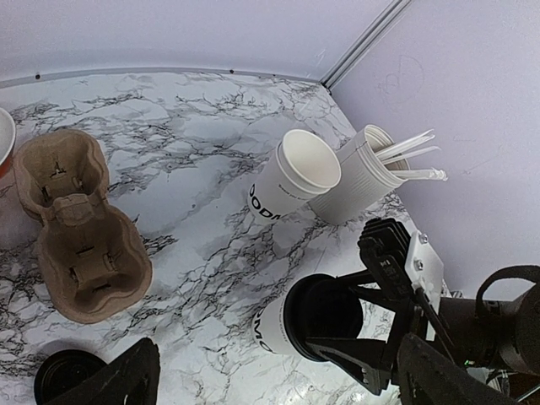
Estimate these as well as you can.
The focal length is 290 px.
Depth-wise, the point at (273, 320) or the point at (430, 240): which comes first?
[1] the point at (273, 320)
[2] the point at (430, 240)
[1]
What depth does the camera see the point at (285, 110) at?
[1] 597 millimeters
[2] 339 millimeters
[1]
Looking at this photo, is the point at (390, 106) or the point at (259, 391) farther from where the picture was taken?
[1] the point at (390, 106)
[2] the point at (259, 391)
[1]
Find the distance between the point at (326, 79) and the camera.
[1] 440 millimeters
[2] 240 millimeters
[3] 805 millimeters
[3]
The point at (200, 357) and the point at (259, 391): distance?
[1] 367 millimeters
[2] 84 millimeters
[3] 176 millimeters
[2]
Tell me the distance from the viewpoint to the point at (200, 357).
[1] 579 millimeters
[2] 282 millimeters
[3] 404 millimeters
[2]
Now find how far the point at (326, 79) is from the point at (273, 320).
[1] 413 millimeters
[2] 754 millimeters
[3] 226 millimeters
[2]
